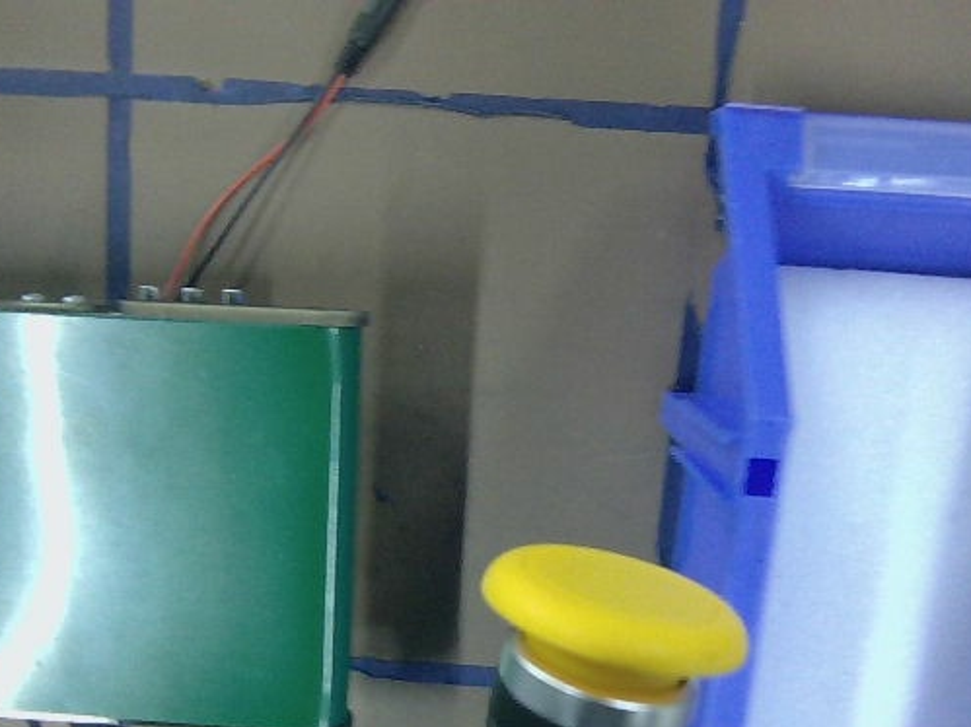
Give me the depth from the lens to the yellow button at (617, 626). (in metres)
approx. 0.137 metres

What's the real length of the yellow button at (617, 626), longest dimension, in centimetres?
approx. 4.3 centimetres

